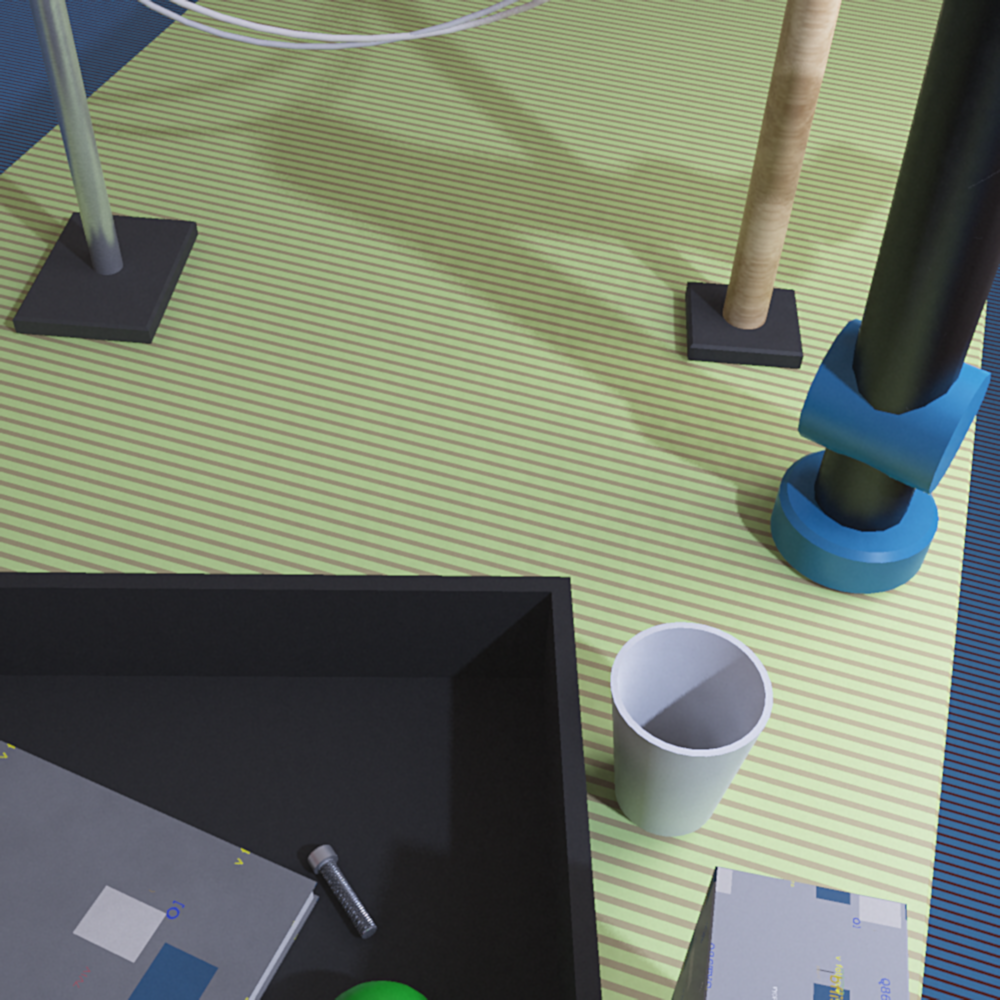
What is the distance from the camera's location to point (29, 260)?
2.976ft

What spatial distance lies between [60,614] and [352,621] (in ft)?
0.470

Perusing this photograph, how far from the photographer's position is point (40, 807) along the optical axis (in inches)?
23.07

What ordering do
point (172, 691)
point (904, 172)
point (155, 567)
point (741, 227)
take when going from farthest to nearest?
1. point (741, 227)
2. point (155, 567)
3. point (172, 691)
4. point (904, 172)

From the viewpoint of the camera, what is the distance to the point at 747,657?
0.574m

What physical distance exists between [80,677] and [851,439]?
42.1 centimetres

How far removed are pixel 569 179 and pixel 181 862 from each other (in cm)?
63.9

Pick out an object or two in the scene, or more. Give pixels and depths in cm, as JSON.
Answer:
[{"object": "bolt", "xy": [341, 888], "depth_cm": 57.0}]

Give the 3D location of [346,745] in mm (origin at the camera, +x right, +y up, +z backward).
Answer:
(-77, -124, -632)

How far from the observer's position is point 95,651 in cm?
64.1

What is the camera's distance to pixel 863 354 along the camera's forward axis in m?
0.628

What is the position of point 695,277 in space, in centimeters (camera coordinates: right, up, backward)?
(14.4, 16.3, -92.1)

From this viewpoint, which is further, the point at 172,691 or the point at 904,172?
the point at 172,691

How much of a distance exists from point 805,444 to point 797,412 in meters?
0.030

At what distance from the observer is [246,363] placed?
83.7 cm

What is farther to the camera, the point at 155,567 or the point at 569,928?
the point at 155,567

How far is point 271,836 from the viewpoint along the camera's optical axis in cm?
59.6

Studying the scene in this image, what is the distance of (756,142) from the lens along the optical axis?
1.056m
